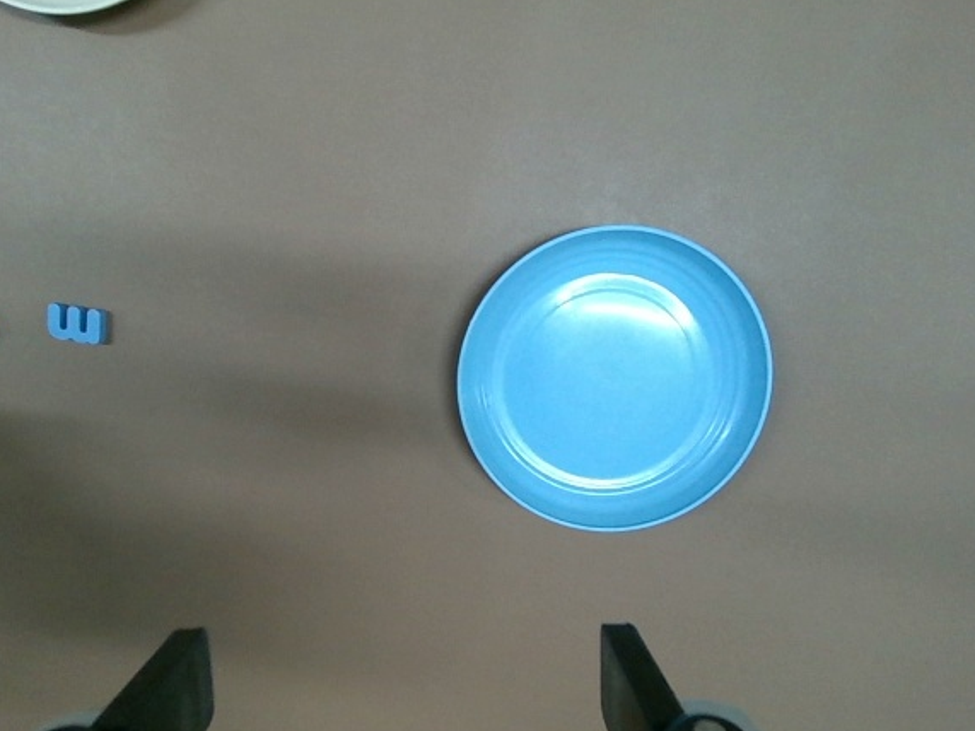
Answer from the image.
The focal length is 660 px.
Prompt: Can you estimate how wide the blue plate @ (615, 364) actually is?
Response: approx. 0.196m

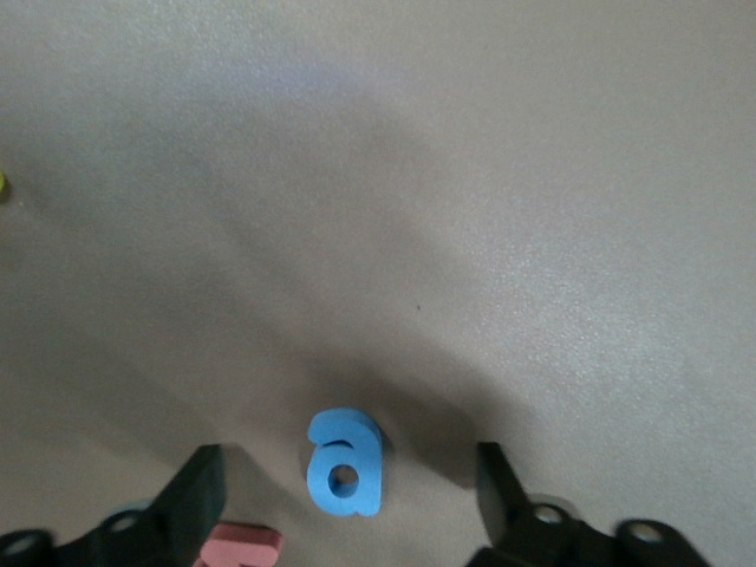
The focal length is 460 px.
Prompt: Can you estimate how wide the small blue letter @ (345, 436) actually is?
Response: approx. 0.022m

